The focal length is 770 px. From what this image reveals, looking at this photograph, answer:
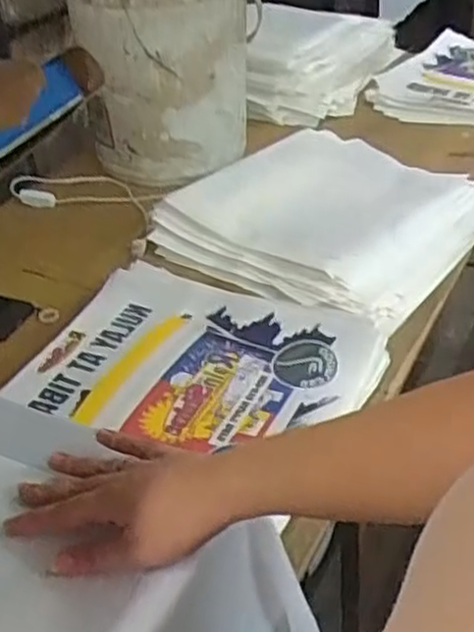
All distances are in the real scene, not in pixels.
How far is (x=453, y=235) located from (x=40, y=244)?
0.596m

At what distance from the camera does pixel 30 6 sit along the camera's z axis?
128.4cm

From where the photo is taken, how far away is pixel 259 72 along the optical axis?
1.399 meters

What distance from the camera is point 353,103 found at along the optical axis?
146.7 centimetres

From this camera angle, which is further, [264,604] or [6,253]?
[6,253]

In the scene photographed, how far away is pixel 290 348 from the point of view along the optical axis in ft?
2.872

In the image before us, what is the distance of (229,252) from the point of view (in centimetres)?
106.7

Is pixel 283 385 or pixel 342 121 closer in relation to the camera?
pixel 283 385

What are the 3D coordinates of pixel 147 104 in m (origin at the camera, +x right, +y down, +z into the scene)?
(-0.139, -0.329, 1.208)

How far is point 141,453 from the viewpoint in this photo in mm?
557

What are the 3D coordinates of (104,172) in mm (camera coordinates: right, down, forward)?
(-220, -239, 1295)

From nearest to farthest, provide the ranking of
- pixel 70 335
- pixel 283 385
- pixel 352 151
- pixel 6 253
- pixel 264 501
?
1. pixel 264 501
2. pixel 283 385
3. pixel 70 335
4. pixel 6 253
5. pixel 352 151

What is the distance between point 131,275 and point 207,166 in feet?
1.085

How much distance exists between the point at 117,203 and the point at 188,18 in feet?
0.974

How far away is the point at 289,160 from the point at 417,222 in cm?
21.1

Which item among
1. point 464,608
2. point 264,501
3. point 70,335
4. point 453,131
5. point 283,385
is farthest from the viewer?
point 453,131

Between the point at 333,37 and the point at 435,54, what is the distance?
26.7 cm

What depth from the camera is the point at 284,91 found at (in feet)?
4.590

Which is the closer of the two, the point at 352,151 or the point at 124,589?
the point at 124,589

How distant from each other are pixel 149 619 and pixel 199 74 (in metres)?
0.866

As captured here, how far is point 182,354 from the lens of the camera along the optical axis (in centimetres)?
88.6

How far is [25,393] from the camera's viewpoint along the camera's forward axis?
85.9 cm

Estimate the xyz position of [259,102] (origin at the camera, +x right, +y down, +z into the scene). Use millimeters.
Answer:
(41, -385, 1399)
